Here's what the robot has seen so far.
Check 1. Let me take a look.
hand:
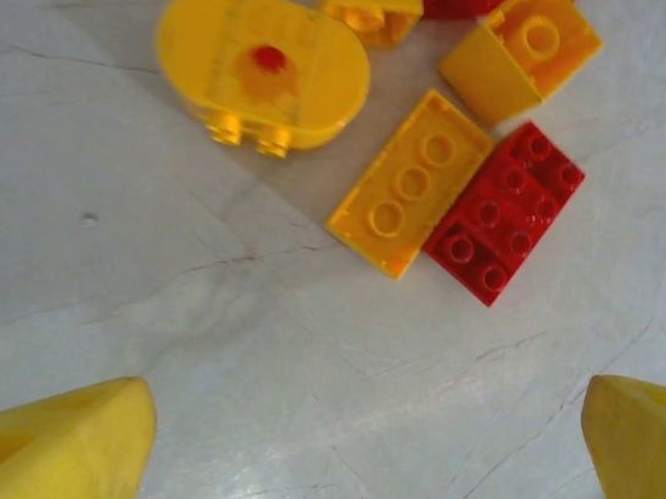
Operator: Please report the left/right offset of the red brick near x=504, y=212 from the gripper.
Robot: right: 0.050 m
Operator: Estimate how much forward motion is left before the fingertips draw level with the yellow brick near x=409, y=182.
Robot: roughly 0.092 m
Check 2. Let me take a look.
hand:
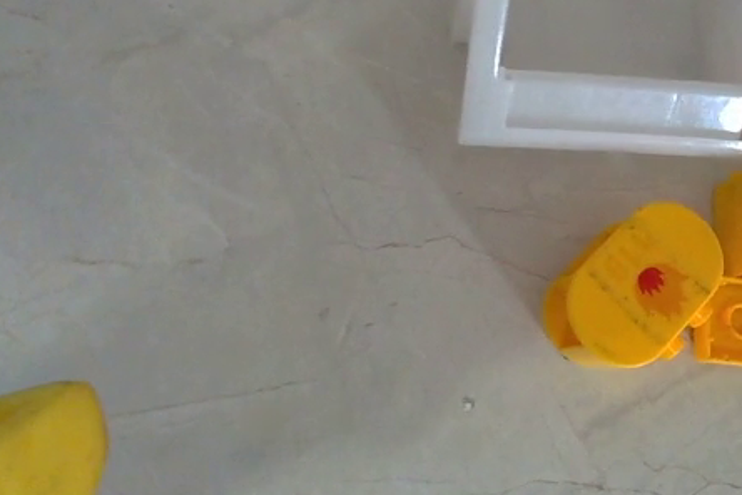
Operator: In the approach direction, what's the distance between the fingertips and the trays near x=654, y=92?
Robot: roughly 0.149 m
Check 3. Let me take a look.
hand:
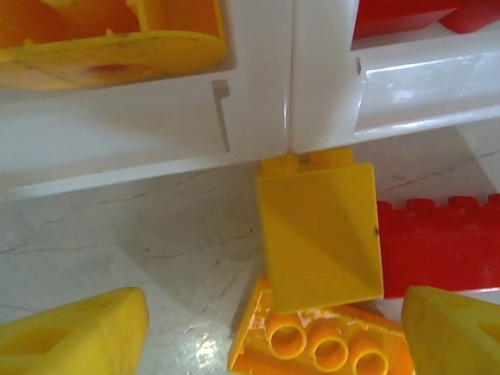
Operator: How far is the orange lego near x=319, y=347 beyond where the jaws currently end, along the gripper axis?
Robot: roughly 0.011 m
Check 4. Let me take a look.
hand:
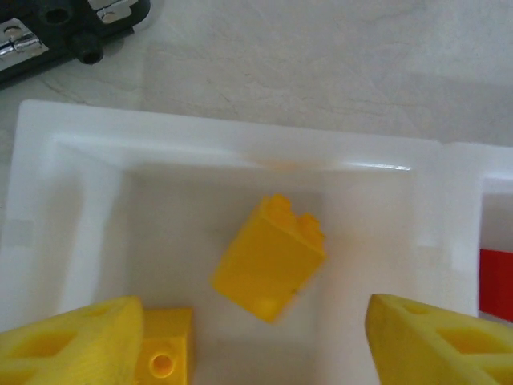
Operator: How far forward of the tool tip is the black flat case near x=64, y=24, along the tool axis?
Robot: roughly 0.073 m
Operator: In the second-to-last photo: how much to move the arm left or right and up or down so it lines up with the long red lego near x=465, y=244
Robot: right: 0.056 m, up: 0.012 m
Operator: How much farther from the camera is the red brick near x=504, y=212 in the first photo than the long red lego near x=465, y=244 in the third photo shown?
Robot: 0.073 m
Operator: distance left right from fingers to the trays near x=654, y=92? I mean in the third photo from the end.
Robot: right: 0.079 m
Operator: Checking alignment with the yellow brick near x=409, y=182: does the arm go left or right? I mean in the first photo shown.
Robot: right
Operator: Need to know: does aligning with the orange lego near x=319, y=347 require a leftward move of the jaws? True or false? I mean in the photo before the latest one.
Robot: false
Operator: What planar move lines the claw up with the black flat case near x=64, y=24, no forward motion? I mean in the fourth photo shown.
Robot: left: 0.075 m, up: 0.078 m
